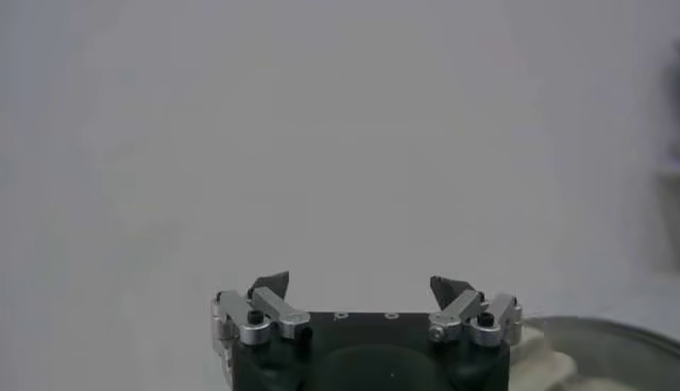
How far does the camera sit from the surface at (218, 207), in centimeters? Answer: Roughly 52.9 cm from the viewpoint.
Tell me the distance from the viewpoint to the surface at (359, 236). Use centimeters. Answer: I'd estimate 57.7 cm.
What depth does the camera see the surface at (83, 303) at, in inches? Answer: Estimated at 18.8 in.
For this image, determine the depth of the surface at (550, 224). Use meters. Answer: 0.681 m from the camera.
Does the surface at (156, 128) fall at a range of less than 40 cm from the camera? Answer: No
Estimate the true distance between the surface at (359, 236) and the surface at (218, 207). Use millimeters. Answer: Around 227 mm.
